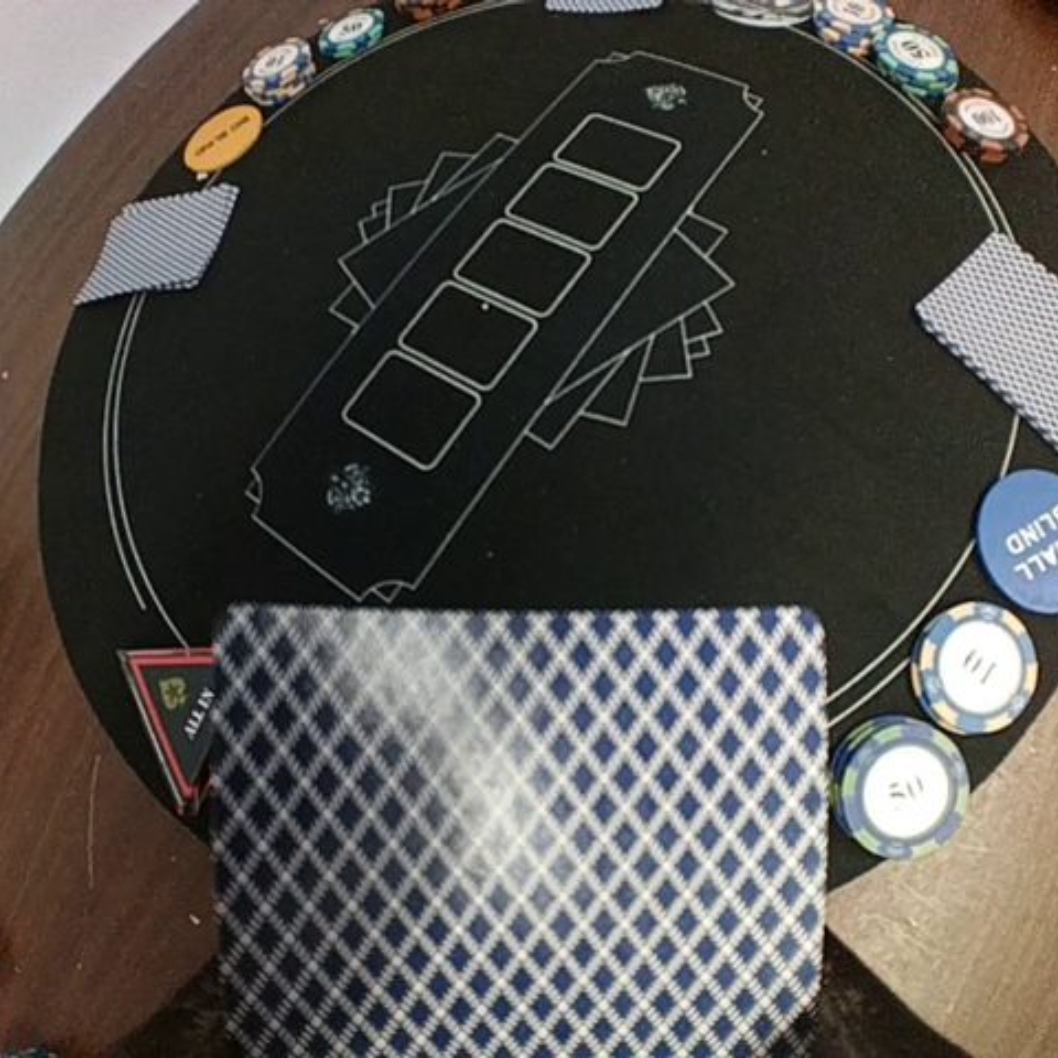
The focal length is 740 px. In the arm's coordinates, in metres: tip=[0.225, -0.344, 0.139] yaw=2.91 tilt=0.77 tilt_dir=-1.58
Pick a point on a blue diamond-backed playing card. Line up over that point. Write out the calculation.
Blue diamond-backed playing card: at (523, 836)
Going straight down, the gripper lands at: (534, 935)
Offset right in the image ≈ 0.005 m
Offset up in the image ≈ 0.017 m
Image right, in the arm's axes = (cos(yaw), sin(yaw)) = (cos(2.91), sin(2.91)) = (-0.973, 0.230)
Image up, in the arm's axes = (-sin(yaw), cos(yaw)) = (-0.230, -0.973)
Move = offset right × image right + offset up × image up = 0.005 × (-0.973, 0.230) + 0.017 × (-0.230, -0.973) = (-0.009, -0.015) m
New position = tip + move = (0.225, -0.344) + (-0.009, -0.015) = (0.216, -0.359) m
Length of the move = √((-0.009)² + (-0.015)²) = 0.017 m
Lined up before the move (within 0.02 m)? 0.017 < 0.02, so yes
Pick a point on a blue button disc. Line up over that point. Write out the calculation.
Blue button disc: at (1039, 527)
Going straight down, the gripper lands at: (534, 935)
Offset right in the image ≈ 0.143 m
Offset up in the image ≈ 0.092 m
Image right, in the arm's axes = (cos(yaw), sin(yaw)) = (cos(2.91), sin(2.91)) = (-0.973, 0.230)
Image up, in the arm's axes = (-sin(yaw), cos(yaw)) = (-0.230, -0.973)
Move = offset right × image right + offset up × image up = 0.143 × (-0.973, 0.230) + 0.092 × (-0.230, -0.973) = (-0.160, -0.057) m
New position = tip + move = (0.225, -0.344) + (-0.160, -0.057) = (0.065, -0.401) m
Length of the move = √((-0.160)² + (-0.057)²) = 0.170 m
Lined up before the move (within 0.02 m)? 0.170 ≥ 0.02, so no
